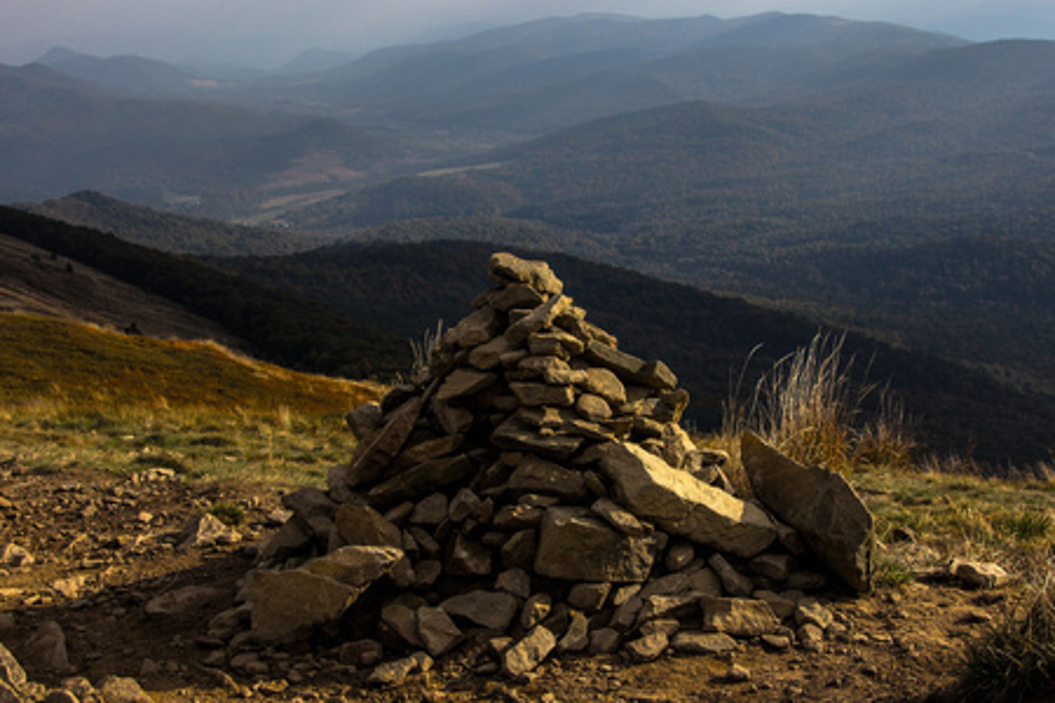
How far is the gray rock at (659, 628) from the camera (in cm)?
519.5
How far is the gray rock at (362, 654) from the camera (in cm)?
525.2
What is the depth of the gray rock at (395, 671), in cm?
493.0
